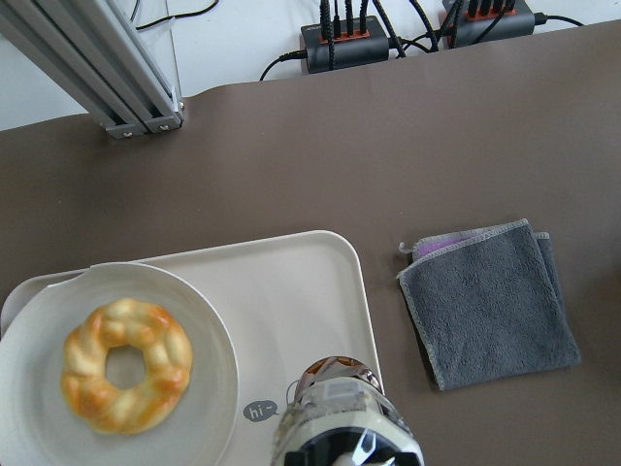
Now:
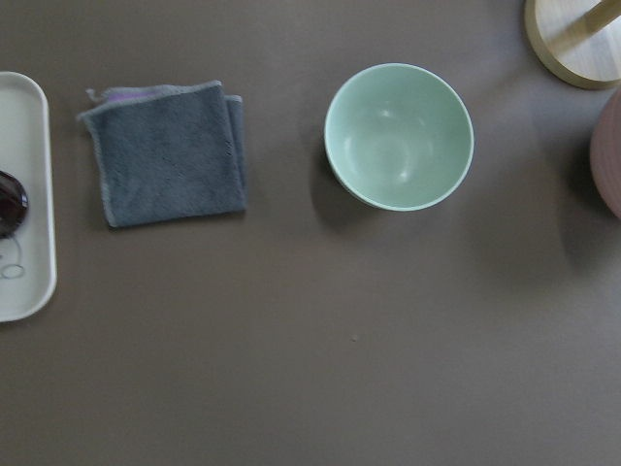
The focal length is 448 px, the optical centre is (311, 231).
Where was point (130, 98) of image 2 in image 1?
[441, 248]
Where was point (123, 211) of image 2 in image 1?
[453, 373]
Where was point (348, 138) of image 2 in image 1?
out of view
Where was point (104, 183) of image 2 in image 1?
[428, 344]
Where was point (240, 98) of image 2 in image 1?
[547, 235]
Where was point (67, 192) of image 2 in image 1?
[385, 352]
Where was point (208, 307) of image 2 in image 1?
out of view
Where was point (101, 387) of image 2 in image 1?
out of view
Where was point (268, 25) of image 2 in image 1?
[562, 150]
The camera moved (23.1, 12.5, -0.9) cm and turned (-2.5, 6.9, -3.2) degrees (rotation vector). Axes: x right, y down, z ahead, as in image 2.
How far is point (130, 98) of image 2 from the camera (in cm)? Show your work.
Same point in image 1: (441, 248)
Lens distortion: small
Corrected for the turn = (441, 248) rotated by (2.5, -6.9, 3.2) degrees = (384, 234)
Disparity in x = 384 - 130 = 254 px
Pixels from centre = 384 - 311 = 73 px
Depth = (focal length · move right - pixels from centre · move ahead) / disparity = (448 · 23.1 - 73 · (-0.9)) / 254 = (10348.8 - (-65.7)) / 254 = 10414.5 / 254 = 41.0 cm
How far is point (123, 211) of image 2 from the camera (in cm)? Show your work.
Same point in image 1: (453, 373)
Lens distortion: small
Corrected for the turn = (453, 373) rotated by (2.5, -6.9, 3.2) degrees = (387, 354)
Disparity in x = 387 - 123 = 264 px
Pixels from centre = 387 - 311 = 76 px
Depth = (focal length · move right - pixels from centre · move ahead) / disparity = (448 · 23.1 - 76 · (-0.9)) / 264 = (10348.8 - (-68.4)) / 264 = 10417.2 / 264 = 39.5 cm
